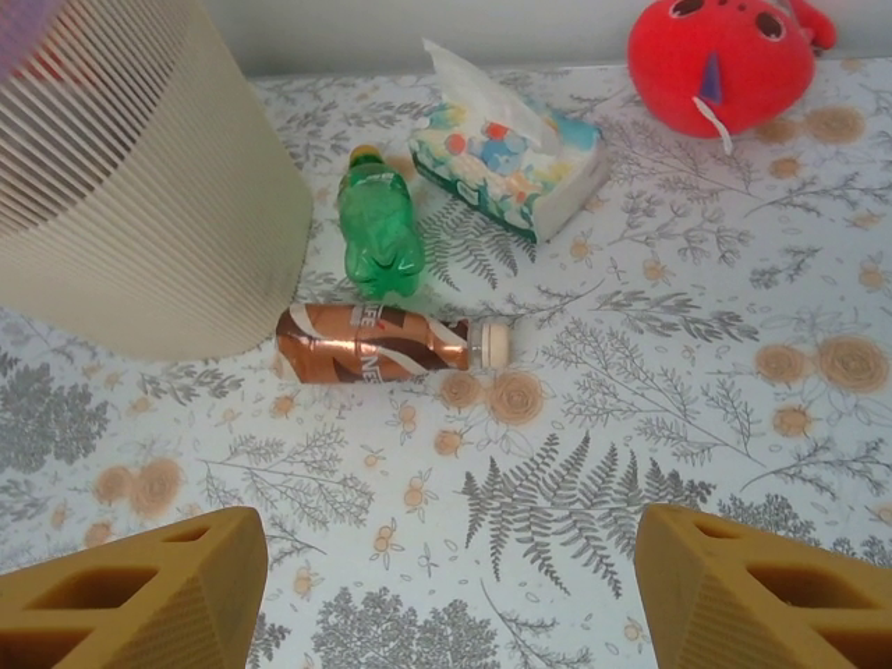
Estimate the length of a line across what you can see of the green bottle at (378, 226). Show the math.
True size ≈ 5.9 cm
Edges: (342, 231), (416, 221)
Size in the image = √((416 − 342)² + (231 − 221)²) = 75 px
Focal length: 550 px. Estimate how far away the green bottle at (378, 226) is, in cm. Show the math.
Depth = focal length × true size ÷ size in the image = 550 × 5.9 ÷ 75 = 43.3 cm
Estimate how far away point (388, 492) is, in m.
0.384
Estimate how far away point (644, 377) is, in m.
0.375
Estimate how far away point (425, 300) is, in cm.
44.5
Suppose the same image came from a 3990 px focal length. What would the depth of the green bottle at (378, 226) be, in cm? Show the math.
Depth = focal length × true size ÷ size in the image = 3990 × 5.9 ÷ 75 = 313.9 cm
